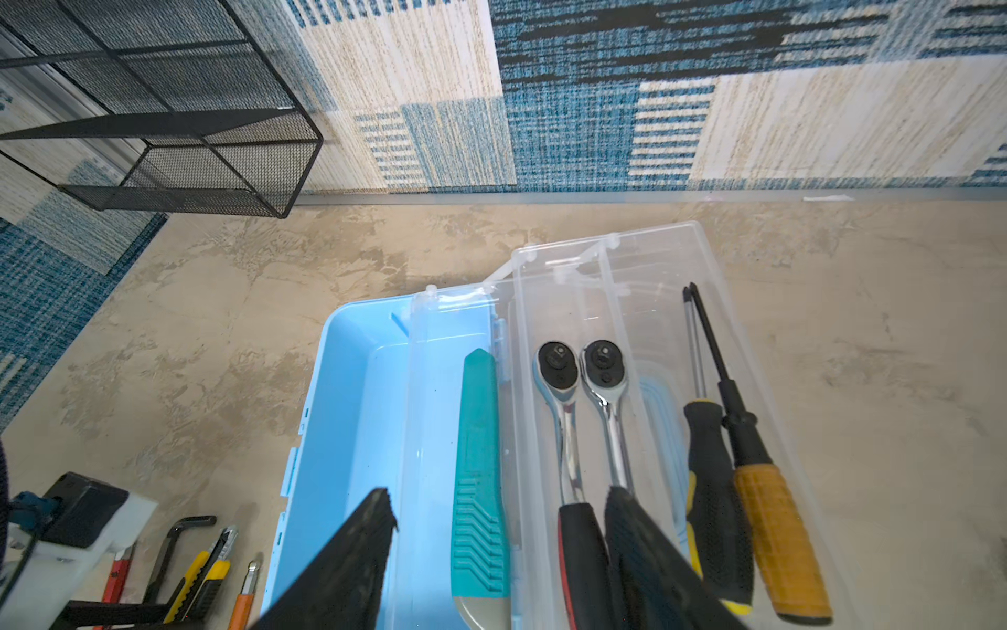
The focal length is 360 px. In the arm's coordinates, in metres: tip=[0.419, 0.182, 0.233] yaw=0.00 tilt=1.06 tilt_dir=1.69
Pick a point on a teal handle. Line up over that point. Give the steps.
Teal handle: pixel (480, 552)
Going straight down, the gripper lands at: (534, 535)
Gap right in the image ≈ -0.034 m
Gap up in the image ≈ -0.006 m
Image right, in the arm's axes = (cos(yaw), sin(yaw)) = (cos(0.00), sin(0.00)) = (1.000, 0.000)
Image up, in the arm's axes = (-sin(yaw), cos(yaw)) = (0.000, 1.000)
Move = gap right × image right + gap up × image up = -0.034 × (1.000, 0.000) + (-0.006) × (0.000, 1.000) = (-0.034, -0.006) m
Goal = tip + move = (0.419, 0.182) + (-0.034, -0.006) = (0.385, 0.176) m
Length of the move = √((-0.034)² + (-0.006)²) = 0.035 m
Already lined up (within 0.02 m)? 0.035 ≥ 0.02, so no
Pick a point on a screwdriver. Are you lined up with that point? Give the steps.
Screwdriver: pixel (781, 543)
Going straight down, the gripper lands at: (534, 535)
Gap right in the image ≈ 0.104 m
Gap up in the image ≈ -0.005 m
Image right, in the arm's axes = (cos(yaw), sin(yaw)) = (cos(0.00), sin(0.00)) = (1.000, 0.000)
Image up, in the arm's axes = (-sin(yaw), cos(yaw)) = (0.000, 1.000)
Move = gap right × image right + gap up × image up = 0.104 × (1.000, 0.000) + (-0.005) × (0.000, 1.000) = (0.104, -0.005) m
Goal = tip + move = (0.419, 0.182) + (0.104, -0.005) = (0.523, 0.177) m
Length of the move = √(0.104² + (-0.005)²) = 0.104 m
Lined up (within 0.02 m)? 0.104 ≥ 0.02, so no
